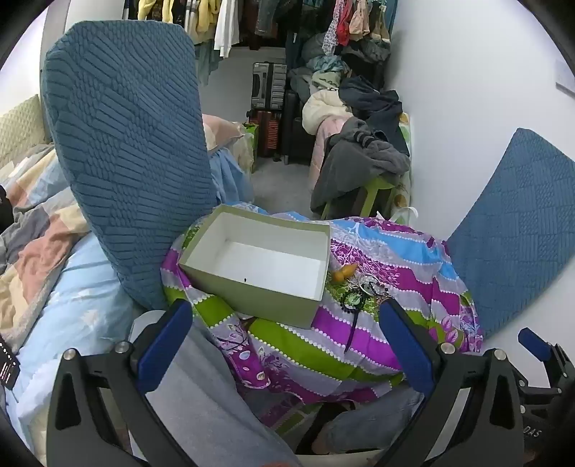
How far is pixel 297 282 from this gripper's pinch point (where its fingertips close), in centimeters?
33.6

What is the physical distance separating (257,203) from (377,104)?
93.8 cm

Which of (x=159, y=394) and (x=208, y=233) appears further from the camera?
(x=208, y=233)

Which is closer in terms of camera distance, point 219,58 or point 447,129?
point 447,129

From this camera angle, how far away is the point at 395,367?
354 millimetres

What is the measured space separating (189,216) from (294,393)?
1.502 feet

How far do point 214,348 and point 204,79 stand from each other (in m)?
1.879

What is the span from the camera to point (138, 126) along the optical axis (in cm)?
24.8

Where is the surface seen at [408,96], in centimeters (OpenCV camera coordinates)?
(73.0, -83.2, 96.0)

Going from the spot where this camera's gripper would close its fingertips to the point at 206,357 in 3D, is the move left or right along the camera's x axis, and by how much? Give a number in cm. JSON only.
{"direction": "left", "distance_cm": 10.3}

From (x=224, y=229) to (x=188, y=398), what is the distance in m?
0.384

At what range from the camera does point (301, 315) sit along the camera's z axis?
1.143ft

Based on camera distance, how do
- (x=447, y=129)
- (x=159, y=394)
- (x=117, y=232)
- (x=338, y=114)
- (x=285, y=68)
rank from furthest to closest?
(x=285, y=68)
(x=338, y=114)
(x=447, y=129)
(x=117, y=232)
(x=159, y=394)

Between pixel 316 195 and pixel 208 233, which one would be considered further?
pixel 316 195

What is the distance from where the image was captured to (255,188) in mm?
1478

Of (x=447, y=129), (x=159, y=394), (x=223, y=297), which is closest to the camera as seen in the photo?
(x=159, y=394)

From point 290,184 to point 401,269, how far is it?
118.7 cm

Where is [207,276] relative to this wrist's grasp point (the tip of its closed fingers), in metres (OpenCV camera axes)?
(-0.122, 0.027, 0.201)

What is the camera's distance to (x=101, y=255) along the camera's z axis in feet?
0.906

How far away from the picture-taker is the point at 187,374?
19.9 centimetres

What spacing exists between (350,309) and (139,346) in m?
0.406

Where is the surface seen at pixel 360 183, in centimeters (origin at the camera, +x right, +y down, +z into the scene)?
(31.4, -22.0, 86.0)

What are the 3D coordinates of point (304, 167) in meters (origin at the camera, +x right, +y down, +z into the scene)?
(0.167, -0.575, 1.776)

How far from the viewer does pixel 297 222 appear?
1.434 feet

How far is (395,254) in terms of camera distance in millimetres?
518

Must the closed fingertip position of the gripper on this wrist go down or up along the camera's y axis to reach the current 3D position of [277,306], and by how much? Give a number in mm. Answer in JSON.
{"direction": "down", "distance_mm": 76}

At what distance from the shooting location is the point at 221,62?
5.330 ft
